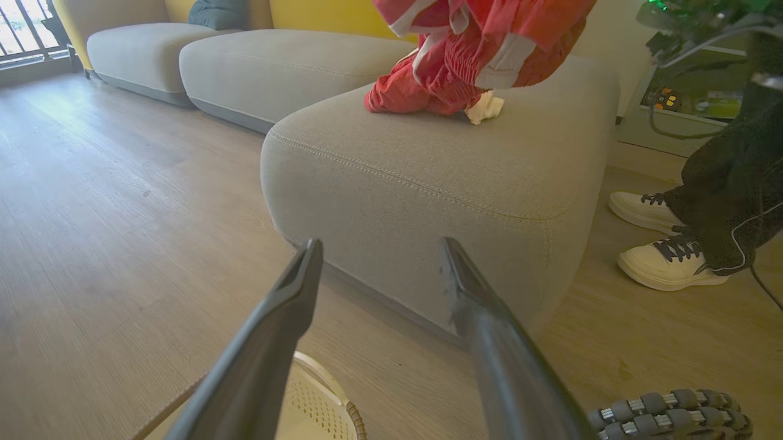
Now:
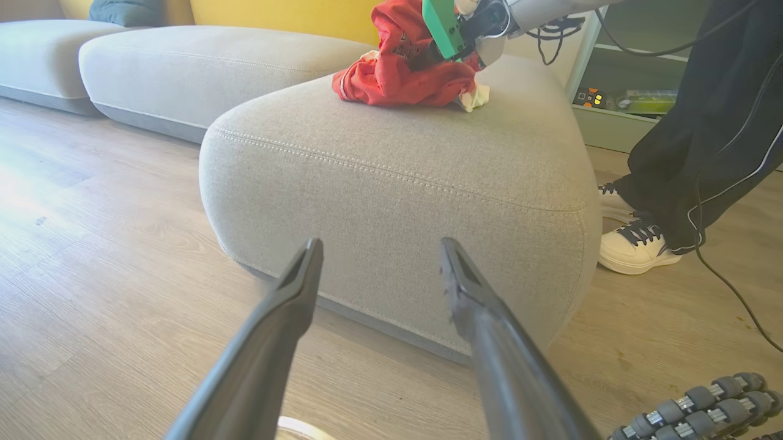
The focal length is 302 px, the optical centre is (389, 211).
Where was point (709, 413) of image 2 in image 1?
[657, 417]
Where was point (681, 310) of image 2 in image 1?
[709, 333]
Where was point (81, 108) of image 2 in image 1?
[179, 101]
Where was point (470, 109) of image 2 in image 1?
[477, 121]
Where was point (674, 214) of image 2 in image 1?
[715, 232]
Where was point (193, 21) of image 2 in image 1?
[272, 24]
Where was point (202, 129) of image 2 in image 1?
[269, 127]
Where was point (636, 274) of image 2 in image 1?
[667, 291]
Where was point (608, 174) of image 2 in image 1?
[668, 183]
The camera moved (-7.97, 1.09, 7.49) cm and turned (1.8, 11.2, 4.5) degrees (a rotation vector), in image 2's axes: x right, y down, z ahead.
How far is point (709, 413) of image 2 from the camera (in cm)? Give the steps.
Match in image 1: (657, 417)
Lens distortion: too large to triangulate
Depth by eye ~ 27.7 cm
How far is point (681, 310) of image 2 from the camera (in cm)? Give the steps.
Match in image 1: (709, 333)
Lens distortion: too large to triangulate
Depth by eye ~ 63.6 cm
